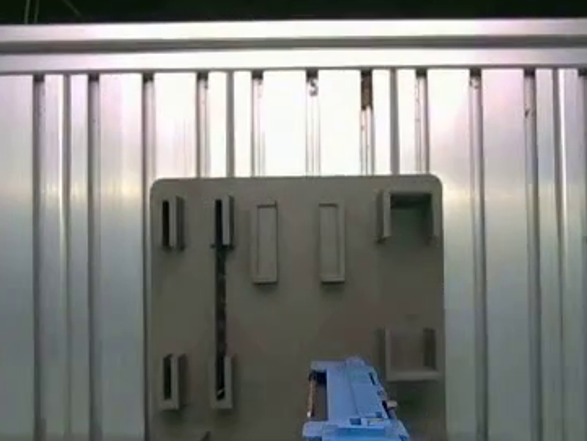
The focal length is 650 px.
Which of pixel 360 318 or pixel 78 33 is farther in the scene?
pixel 78 33

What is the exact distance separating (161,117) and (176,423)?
0.727ft

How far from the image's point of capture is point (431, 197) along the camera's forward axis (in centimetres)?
43.1

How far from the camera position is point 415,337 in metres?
0.452

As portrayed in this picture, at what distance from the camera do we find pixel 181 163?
47.8cm

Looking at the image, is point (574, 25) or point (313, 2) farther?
point (313, 2)

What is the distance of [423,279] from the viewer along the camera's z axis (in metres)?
0.458

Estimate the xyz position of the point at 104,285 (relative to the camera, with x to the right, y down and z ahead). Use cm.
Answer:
(-13.7, 4.8, 47.1)

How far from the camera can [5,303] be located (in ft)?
1.549

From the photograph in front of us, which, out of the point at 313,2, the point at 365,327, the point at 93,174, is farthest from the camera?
the point at 313,2

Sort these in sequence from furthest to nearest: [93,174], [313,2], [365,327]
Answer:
[313,2]
[93,174]
[365,327]

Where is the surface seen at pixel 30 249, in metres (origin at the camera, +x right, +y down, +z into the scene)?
(-0.192, 0.022, 0.475)

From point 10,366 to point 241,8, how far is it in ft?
3.465

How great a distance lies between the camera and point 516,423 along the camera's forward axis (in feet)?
1.485

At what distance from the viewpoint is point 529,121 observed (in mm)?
481

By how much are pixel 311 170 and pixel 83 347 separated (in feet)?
0.690

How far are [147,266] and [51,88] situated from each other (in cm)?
14.8

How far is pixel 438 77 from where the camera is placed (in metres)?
0.480

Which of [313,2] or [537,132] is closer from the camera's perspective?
[537,132]

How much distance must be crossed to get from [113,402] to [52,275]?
0.335 ft

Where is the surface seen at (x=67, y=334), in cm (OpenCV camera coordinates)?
(-16.5, 8.3, 47.1)

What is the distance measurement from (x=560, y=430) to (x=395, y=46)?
306 millimetres

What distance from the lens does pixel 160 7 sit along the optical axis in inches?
54.28
